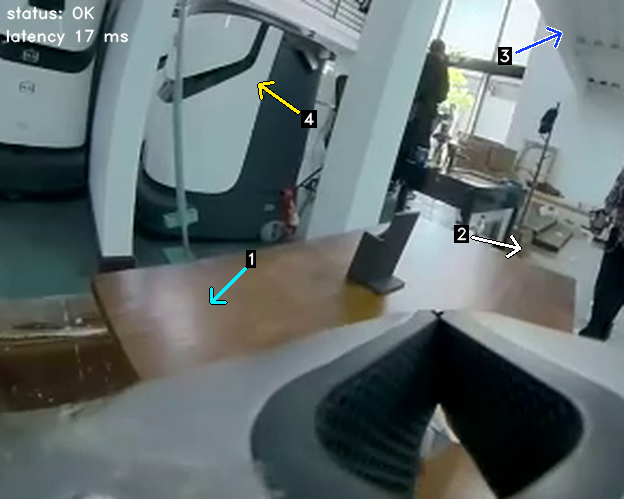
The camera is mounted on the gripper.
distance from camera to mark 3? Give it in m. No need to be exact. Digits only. 2.1
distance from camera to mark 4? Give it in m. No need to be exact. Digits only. 1.3
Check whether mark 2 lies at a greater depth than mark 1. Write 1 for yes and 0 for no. 1
